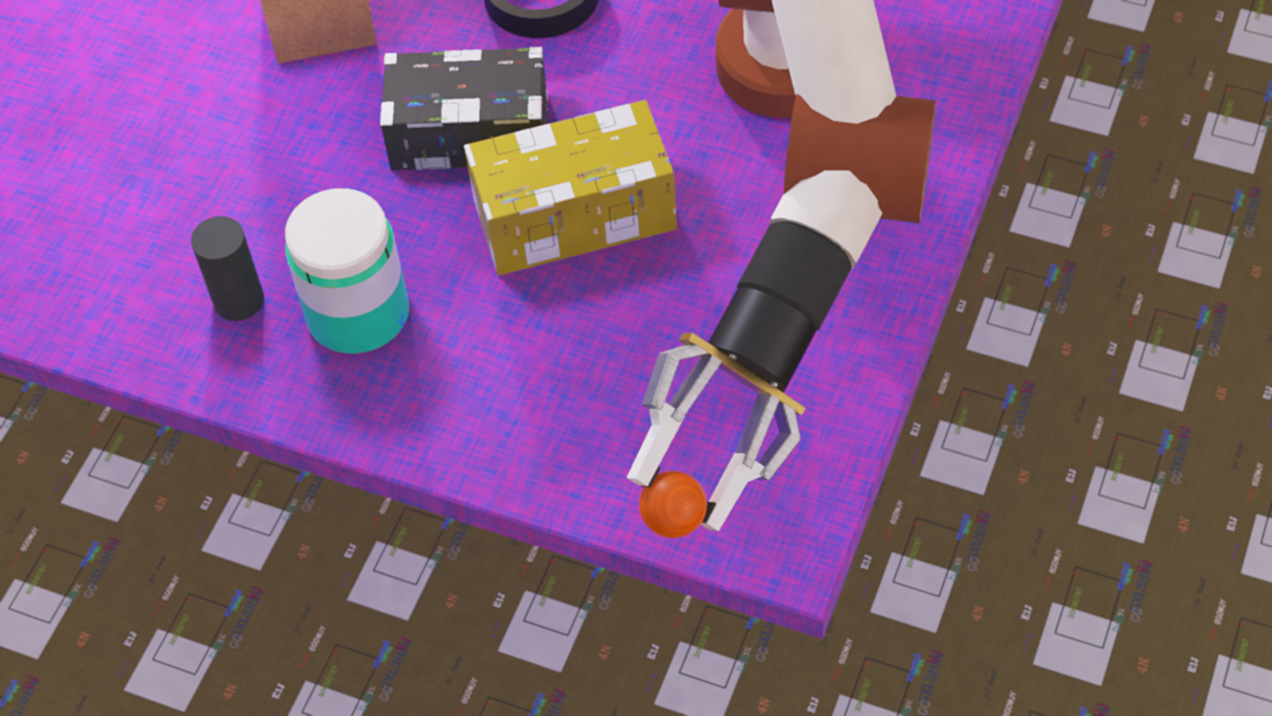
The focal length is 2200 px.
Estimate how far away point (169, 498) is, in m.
2.475
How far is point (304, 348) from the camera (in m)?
1.607
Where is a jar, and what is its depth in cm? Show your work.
Pixel: (346, 271)
Opposite edges: (326, 191), (366, 351)
Size in pixels = sqrt((366 - 326)**2 + (351 - 191)**2) = 165 px
Actual size ~ 12.2 cm
Distance = focal length * actual size / size in pixels = 2200 * 12.2 / 165 = 162.7 cm
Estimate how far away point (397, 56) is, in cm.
168.3
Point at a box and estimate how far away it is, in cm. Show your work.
Pixel: (458, 103)
Opposite edges: (382, 112), (547, 105)
Size in pixels = sqrt((547 - 382)**2 + (112 - 105)**2) = 165 px
Actual size ~ 12.5 cm
Distance = focal length * actual size / size in pixels = 2200 * 12.5 / 165 = 166.7 cm
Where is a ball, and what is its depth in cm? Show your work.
Pixel: (672, 504)
Opposite edges: (639, 504), (706, 504)
Size in pixels = 706 - 639 = 67 px
Actual size ~ 4.2 cm
Distance = focal length * actual size / size in pixels = 2200 * 4.2 / 67 = 137.9 cm
